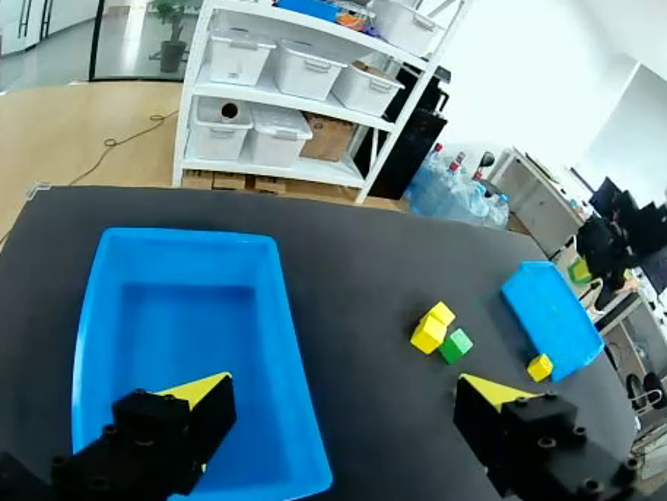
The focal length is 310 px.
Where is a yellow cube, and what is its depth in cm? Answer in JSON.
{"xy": [428, 336], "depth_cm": 35.3}
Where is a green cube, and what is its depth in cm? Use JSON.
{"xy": [457, 343], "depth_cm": 35.8}
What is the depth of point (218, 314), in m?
0.288
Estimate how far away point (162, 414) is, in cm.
6.2
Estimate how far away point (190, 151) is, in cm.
135.2
